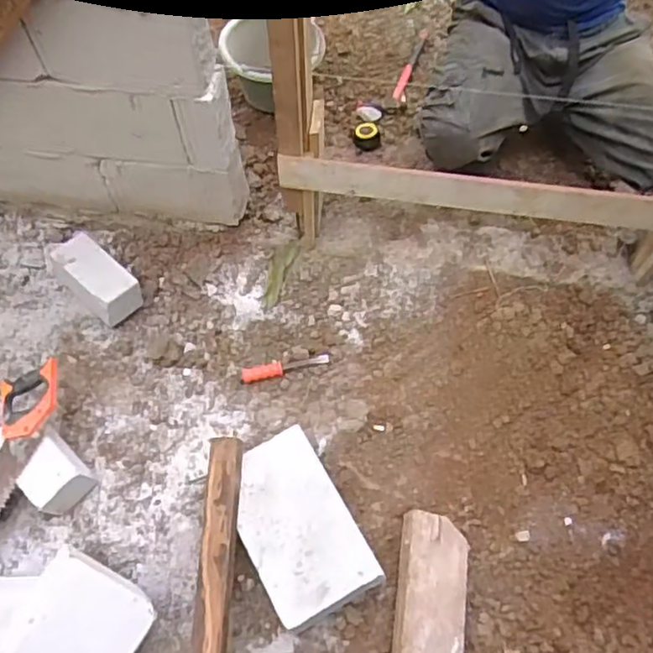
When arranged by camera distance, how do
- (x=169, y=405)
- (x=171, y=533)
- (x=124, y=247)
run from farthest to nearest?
(x=124, y=247) → (x=169, y=405) → (x=171, y=533)

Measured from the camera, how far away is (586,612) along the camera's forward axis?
1.189 metres

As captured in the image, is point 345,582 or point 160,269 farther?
point 160,269

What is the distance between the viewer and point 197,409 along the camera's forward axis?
137.2 centimetres

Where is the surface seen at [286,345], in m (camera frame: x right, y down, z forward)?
(-0.088, 0.042, 1.435)

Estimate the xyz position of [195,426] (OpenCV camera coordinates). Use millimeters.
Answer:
(-270, 208, 1346)

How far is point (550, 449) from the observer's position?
1.311 meters

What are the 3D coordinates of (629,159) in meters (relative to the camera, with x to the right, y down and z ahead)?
(0.622, -0.342, 1.333)

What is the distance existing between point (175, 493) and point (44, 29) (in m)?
0.857

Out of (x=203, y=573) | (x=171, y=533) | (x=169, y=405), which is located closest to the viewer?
(x=203, y=573)

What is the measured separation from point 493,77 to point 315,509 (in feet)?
2.968

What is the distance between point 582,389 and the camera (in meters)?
1.362

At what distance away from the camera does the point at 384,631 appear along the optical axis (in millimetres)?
1175

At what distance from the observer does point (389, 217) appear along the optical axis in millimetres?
1515

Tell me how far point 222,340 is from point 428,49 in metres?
0.946

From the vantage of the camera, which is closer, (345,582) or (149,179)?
(345,582)

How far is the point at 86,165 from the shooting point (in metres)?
1.364

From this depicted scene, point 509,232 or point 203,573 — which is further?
point 509,232

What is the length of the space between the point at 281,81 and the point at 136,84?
272 mm

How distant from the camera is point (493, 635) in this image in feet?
3.867

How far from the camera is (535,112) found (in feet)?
4.530

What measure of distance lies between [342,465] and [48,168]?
0.894 meters

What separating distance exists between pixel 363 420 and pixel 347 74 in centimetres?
91.1
